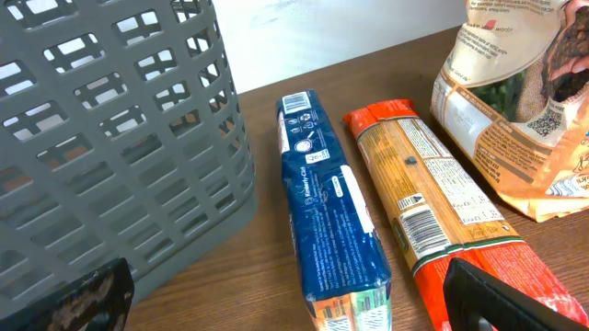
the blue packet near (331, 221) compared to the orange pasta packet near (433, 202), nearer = The blue packet
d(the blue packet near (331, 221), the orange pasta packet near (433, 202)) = 101 millimeters
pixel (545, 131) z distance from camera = 221 millimeters
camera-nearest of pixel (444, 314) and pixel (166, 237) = Pixel (444, 314)
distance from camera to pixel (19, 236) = 187 millimeters
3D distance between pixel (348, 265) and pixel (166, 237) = 168 millimeters
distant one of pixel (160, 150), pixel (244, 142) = Pixel (244, 142)
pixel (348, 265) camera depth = 186 millimeters
